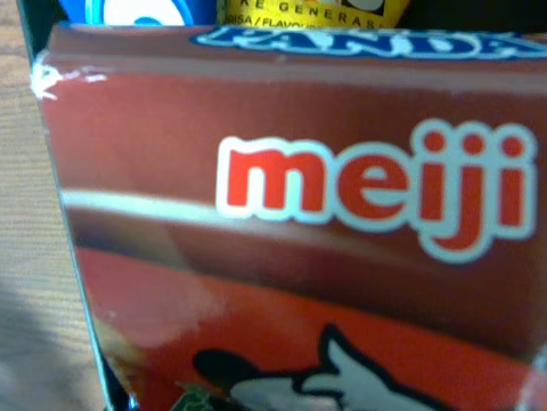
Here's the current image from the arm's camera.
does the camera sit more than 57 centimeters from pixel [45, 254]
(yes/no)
no
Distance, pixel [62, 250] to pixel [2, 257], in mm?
About 53 millimeters apart.
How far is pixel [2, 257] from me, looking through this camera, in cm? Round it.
About 27 centimeters.
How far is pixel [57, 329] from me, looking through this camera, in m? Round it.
About 0.27 meters from the camera.
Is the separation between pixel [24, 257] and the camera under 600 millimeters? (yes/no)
yes
